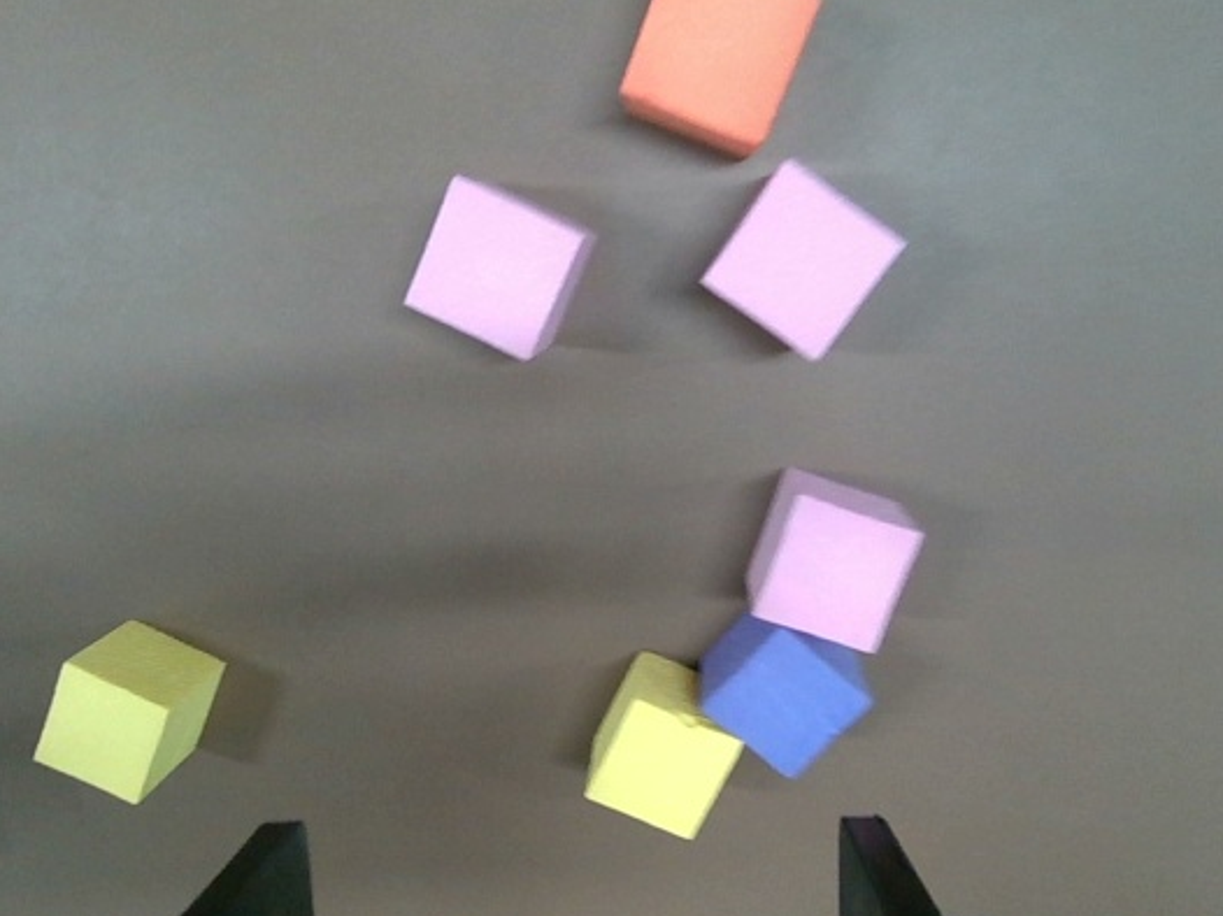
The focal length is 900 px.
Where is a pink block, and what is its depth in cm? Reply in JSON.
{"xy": [807, 256], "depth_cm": 37.1}
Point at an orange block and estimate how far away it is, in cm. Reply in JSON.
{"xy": [726, 26], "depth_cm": 35.4}
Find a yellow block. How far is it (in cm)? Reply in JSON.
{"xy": [659, 763], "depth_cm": 44.6}
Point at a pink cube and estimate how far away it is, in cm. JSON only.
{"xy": [840, 547], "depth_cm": 40.6}
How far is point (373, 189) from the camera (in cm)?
43.7
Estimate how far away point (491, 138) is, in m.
0.43
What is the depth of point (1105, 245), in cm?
41.8
